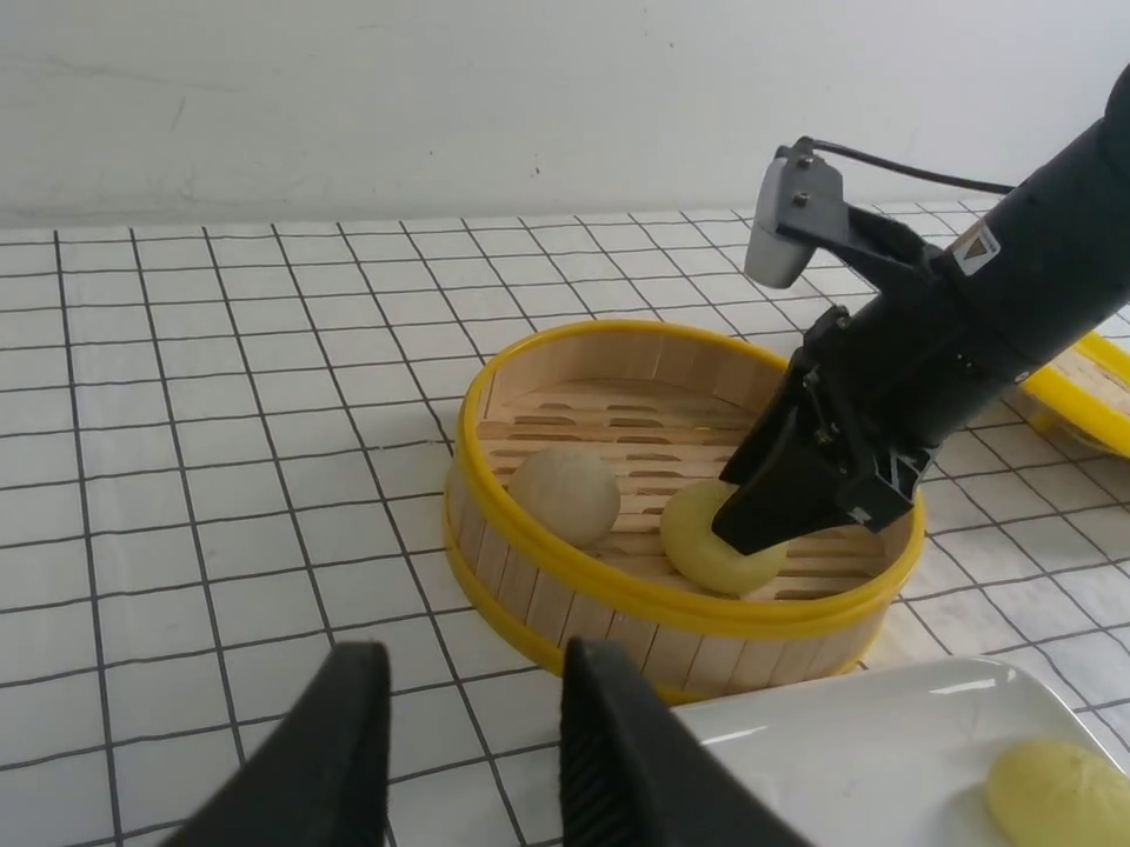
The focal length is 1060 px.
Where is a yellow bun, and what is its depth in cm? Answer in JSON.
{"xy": [706, 560], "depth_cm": 46.9}
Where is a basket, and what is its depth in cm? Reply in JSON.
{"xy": [644, 389], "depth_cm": 59.8}
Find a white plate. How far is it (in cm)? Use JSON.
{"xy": [863, 751], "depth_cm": 44.6}
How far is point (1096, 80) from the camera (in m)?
0.911
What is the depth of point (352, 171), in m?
0.760
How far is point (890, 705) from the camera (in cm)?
46.7
